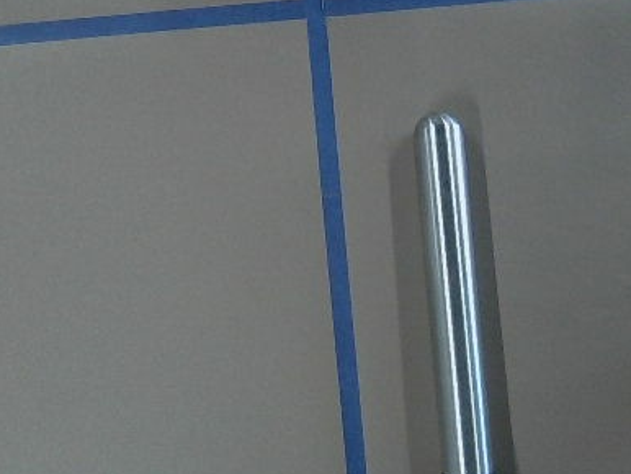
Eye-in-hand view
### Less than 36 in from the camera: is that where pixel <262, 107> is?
yes

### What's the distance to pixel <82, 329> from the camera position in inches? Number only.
15.0

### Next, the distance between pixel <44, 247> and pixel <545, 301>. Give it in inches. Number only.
9.9

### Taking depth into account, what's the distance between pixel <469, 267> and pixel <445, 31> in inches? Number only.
4.6

